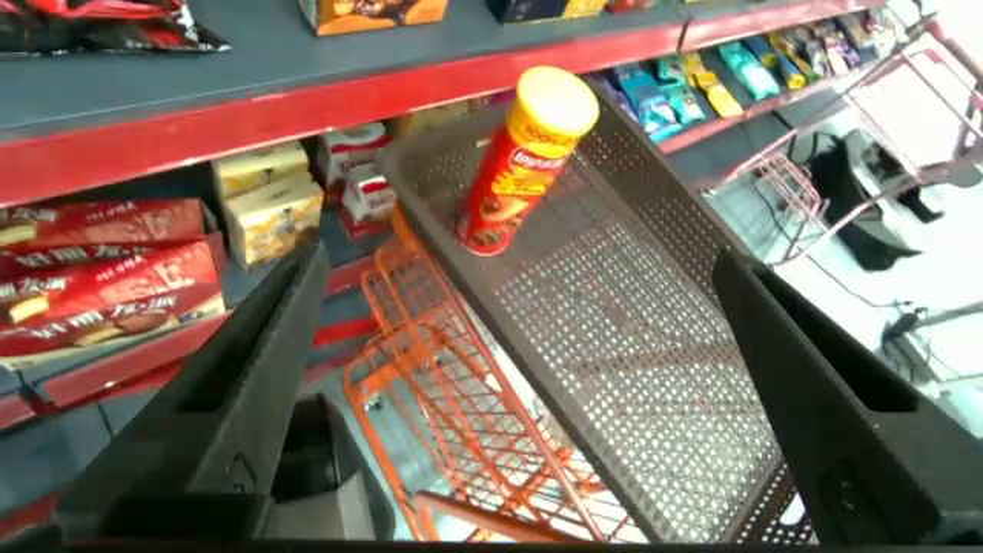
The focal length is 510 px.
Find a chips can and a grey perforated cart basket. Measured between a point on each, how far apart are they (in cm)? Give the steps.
Chips can: pixel (555, 109), depth ≈ 39.6 cm
Grey perforated cart basket: pixel (592, 300), depth ≈ 59.7 cm
Difference in the image plane ≈ 17.5 cm
Depth difference = 59.7 − 39.6 = 20.1 cm
Total distance = √(difference in the image plane² + depth difference²) = √(17.5² + 20.1²) = 26.7 cm
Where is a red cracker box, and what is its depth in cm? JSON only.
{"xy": [80, 306], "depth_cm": 55.9}
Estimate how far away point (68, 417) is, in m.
0.904
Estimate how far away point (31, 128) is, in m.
0.322
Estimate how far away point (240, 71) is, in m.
0.397
